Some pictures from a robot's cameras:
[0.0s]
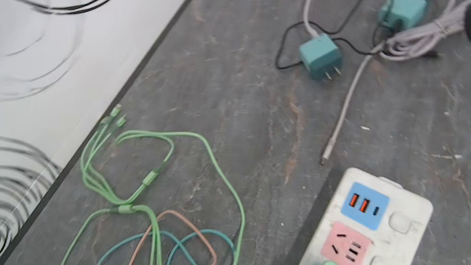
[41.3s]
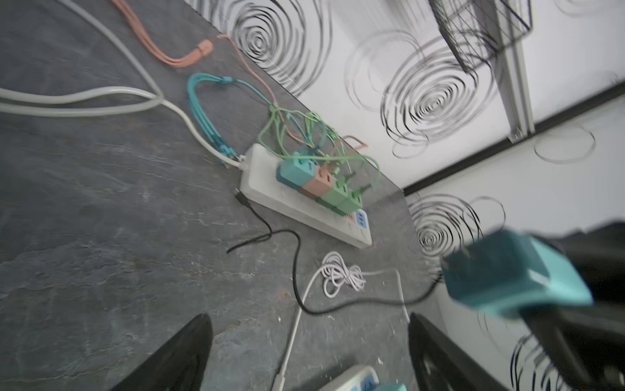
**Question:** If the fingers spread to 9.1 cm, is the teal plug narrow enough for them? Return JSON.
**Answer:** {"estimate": true}

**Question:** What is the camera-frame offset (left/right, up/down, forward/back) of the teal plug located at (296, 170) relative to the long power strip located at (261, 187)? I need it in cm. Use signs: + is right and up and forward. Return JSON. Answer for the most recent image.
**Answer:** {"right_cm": 4.7, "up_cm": 2.4, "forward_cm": 0.9}

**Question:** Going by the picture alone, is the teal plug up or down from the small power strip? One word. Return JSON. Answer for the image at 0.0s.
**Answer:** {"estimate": "up"}

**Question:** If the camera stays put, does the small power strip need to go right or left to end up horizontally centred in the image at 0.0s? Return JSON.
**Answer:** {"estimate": "left"}

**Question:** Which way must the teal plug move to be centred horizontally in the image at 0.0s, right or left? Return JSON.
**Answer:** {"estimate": "left"}

